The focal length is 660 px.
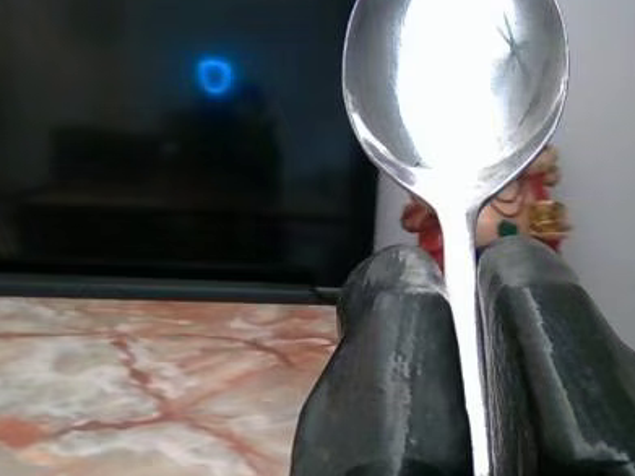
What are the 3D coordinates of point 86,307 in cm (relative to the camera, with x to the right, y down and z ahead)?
(-29.2, 9.1, 84.7)

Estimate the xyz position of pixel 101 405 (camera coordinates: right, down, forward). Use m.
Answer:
(-0.179, 0.140, 0.549)

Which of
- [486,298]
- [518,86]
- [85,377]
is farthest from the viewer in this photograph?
[85,377]

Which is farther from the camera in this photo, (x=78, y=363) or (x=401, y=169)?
(x=78, y=363)

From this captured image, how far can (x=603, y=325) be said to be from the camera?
71 millimetres

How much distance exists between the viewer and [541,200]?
125.2 centimetres

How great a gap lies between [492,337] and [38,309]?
84.5 centimetres

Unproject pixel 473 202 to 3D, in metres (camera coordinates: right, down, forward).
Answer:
(0.027, -0.006, 0.113)

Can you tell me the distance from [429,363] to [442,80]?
6.8 cm

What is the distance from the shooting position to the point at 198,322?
31.35 inches

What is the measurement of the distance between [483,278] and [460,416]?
1.46 inches

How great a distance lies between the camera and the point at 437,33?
0.121 meters

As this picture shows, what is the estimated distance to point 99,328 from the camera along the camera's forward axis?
767mm

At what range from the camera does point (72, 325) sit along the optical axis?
0.779 meters

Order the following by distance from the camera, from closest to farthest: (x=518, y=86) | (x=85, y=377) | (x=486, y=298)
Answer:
(x=486, y=298) → (x=518, y=86) → (x=85, y=377)

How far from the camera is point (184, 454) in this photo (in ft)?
1.556

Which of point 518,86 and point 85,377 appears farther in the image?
point 85,377

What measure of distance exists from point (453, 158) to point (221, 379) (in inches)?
21.05

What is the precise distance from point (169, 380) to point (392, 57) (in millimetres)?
535

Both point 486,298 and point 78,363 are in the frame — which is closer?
point 486,298

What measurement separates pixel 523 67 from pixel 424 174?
2.6 centimetres

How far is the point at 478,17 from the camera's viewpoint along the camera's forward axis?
0.392ft

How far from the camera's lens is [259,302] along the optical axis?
91.7cm
